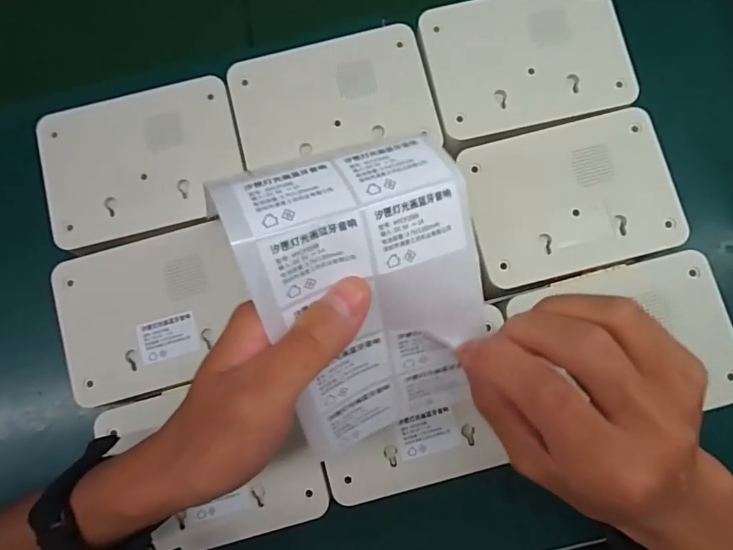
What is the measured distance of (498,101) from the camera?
333mm

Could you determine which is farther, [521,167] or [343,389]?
[521,167]

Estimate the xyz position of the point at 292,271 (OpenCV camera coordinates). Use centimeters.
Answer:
(-2.9, -0.1, 17.5)

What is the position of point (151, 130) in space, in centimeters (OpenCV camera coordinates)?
(-15.4, -10.3, 32.8)

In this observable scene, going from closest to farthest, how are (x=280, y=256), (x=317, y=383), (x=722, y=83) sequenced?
(x=280, y=256), (x=317, y=383), (x=722, y=83)

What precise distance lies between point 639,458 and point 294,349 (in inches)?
5.12

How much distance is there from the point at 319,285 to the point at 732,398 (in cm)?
29.1

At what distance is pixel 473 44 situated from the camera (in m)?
0.340

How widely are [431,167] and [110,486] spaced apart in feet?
0.663

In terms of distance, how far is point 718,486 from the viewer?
0.703ft

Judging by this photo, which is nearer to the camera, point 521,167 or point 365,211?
point 365,211

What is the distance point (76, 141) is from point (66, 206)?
0.047 m

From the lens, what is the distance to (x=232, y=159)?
0.326 m

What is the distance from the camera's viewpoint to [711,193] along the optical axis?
38.9 cm

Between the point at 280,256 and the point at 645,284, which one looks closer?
the point at 280,256

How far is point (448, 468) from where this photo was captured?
293 mm

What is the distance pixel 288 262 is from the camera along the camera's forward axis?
0.173 m

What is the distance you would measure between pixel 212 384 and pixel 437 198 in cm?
11.5

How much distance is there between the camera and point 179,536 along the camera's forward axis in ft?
0.933

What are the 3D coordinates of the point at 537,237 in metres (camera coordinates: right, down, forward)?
(0.117, -0.025, 0.318)

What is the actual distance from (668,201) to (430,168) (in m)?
0.221

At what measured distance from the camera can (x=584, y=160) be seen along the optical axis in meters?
0.323

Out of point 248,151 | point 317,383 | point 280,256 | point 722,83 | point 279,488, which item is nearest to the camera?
point 280,256
